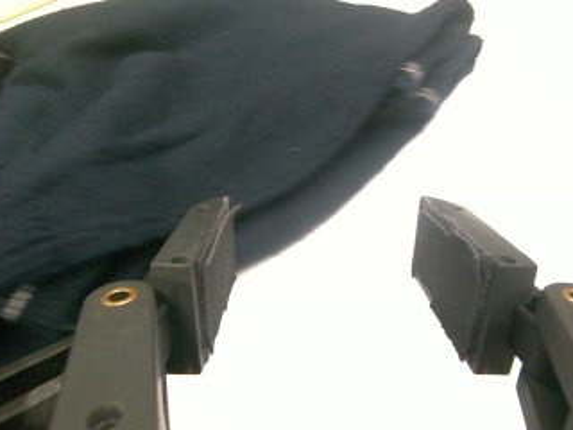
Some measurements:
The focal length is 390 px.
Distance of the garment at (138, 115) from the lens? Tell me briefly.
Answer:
About 21.5 centimetres.
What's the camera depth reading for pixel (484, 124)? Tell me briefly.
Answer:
Looks like 22.3 centimetres.
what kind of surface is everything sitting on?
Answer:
it's a plain, bright white surface.
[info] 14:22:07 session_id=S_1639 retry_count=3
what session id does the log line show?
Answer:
the session id is S_1639.
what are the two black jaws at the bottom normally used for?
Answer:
gripping and picking things up
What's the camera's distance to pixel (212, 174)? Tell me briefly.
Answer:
Roughly 19.0 centimetres.
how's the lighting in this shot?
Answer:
bright, with the background washed out
